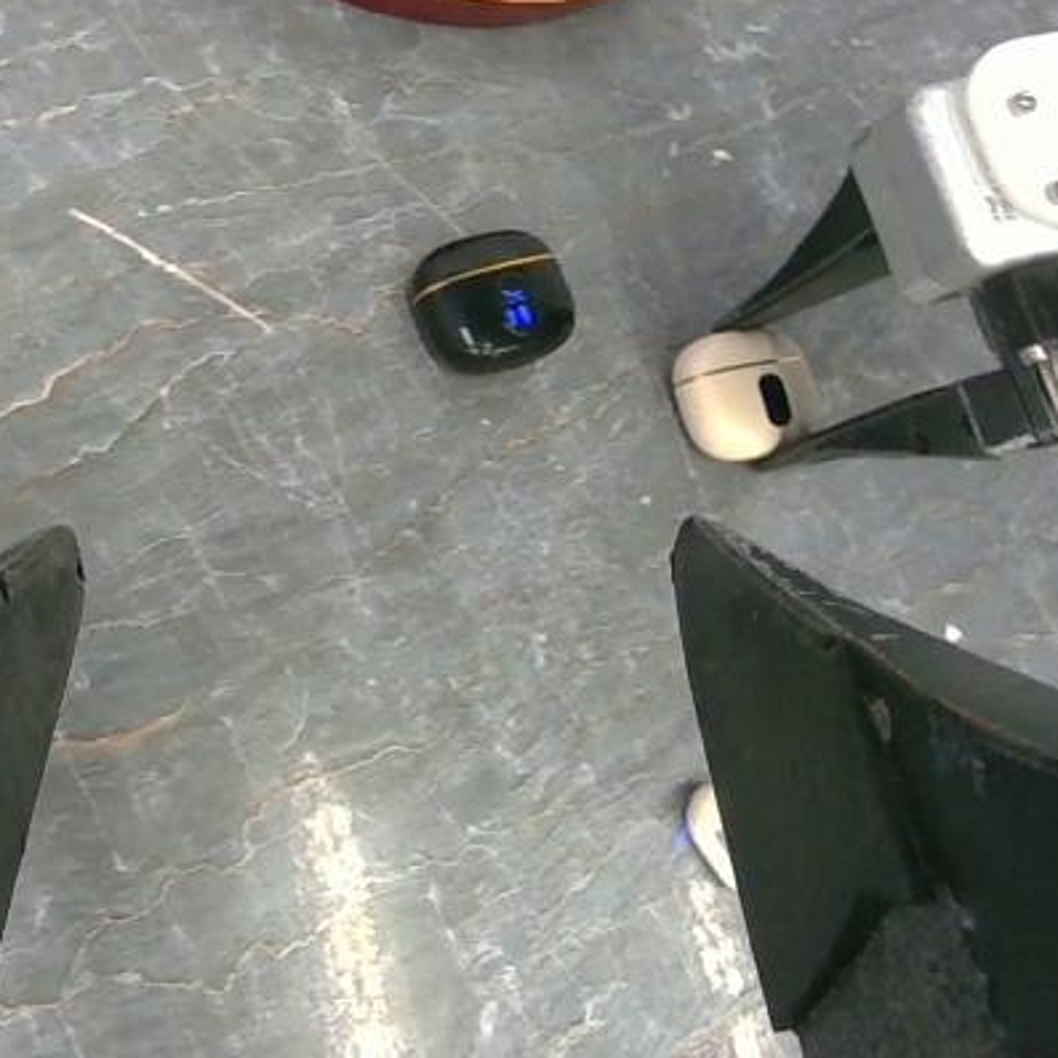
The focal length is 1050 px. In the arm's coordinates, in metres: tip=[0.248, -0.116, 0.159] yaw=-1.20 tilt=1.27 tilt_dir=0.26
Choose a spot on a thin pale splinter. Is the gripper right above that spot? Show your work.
Thin pale splinter: pixel (169, 267)
Where the gripper would land: (192, 683)
Gap right in the image ≈ -0.016 m
Gap up in the image ≈ 0.122 m
Image right, in the arm's axes = (cos(yaw), sin(yaw)) = (cos(-1.20), sin(-1.20)) = (0.362, -0.932)
Image up, in the arm's axes = (-sin(yaw), cos(yaw)) = (0.932, 0.362)
Move = gap right × image right + gap up × image up = -0.016 × (0.362, -0.932) + 0.122 × (0.932, 0.362) = (0.108, 0.059) m
Goal = tip + move = (0.248, -0.116) + (0.108, 0.059) = (0.356, -0.057) m
Distance to move = √(0.108² + 0.059²) = 0.123 m
Lined up (within 0.02 m)? 0.123 ≥ 0.02, so no
